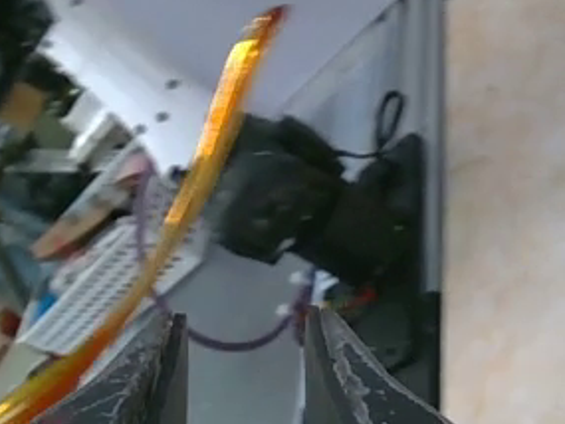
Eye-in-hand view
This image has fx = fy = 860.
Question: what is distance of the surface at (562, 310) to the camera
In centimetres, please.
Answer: It's about 44.0 centimetres away.

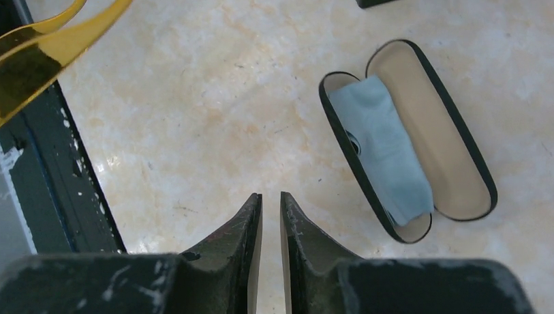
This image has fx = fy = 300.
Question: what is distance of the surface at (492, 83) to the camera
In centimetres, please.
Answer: It's about 26.0 centimetres away.

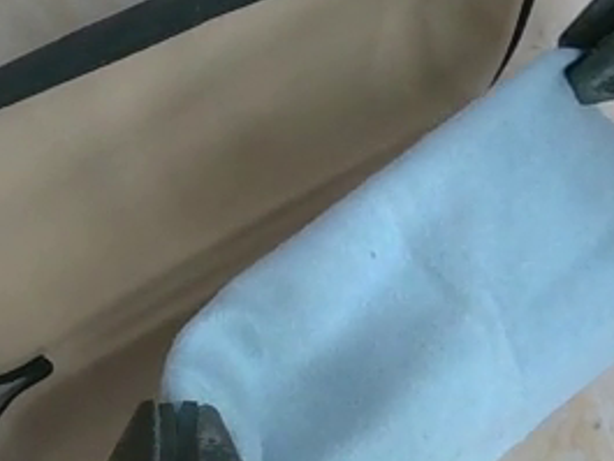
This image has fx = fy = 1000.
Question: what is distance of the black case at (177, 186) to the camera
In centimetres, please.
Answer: It's about 19.2 centimetres away.

